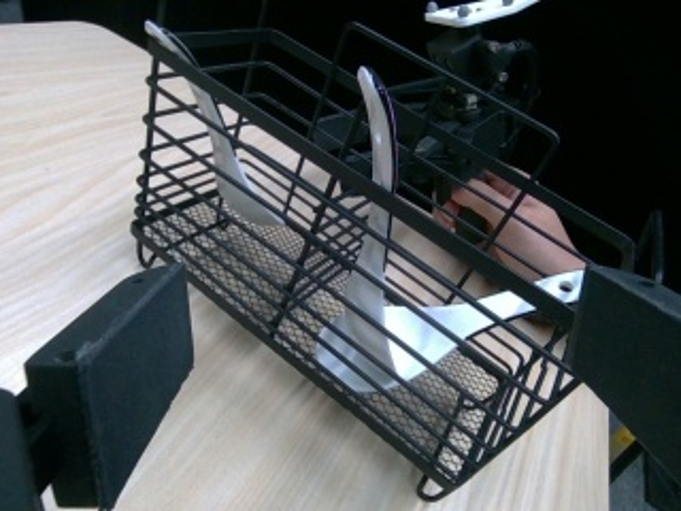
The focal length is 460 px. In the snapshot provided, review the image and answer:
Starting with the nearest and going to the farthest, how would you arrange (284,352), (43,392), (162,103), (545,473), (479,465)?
(43,392) < (479,465) < (284,352) < (545,473) < (162,103)

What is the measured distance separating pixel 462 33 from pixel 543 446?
9.89 inches

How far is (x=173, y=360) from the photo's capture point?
88mm

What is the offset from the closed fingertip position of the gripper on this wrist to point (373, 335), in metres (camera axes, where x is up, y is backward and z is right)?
(-0.024, -0.071, 0.004)

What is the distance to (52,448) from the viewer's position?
61 mm

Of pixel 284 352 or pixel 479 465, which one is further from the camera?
pixel 284 352

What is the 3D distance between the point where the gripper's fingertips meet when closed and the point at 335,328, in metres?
0.08

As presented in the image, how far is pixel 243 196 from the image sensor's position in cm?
24.4

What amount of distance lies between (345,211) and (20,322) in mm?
166

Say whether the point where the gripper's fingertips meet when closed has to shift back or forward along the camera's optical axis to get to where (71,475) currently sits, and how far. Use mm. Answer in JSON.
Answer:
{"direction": "back", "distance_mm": 50}

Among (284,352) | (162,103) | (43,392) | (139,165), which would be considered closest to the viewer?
(43,392)

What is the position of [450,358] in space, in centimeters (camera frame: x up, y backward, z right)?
(-5.9, -26.6, 6.3)

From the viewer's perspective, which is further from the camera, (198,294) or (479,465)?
(198,294)

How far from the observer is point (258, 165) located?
38.6 centimetres

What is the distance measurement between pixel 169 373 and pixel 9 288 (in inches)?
7.49

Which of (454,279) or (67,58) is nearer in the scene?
(454,279)

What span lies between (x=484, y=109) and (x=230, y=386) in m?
0.22

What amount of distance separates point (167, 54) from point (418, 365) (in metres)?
0.16

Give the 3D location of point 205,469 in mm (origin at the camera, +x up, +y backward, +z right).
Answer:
(-90, -192, -57)

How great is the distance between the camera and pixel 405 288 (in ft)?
1.06

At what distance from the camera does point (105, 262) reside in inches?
10.10

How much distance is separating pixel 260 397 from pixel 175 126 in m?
0.26

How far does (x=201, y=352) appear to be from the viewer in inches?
9.21

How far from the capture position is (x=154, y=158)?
1.133 ft

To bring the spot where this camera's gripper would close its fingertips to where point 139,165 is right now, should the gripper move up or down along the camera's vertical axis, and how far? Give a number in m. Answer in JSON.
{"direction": "up", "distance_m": 0.073}

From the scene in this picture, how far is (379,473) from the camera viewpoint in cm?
21.6

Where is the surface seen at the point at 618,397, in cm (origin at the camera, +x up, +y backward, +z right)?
(-2.6, -8.4, 5.1)
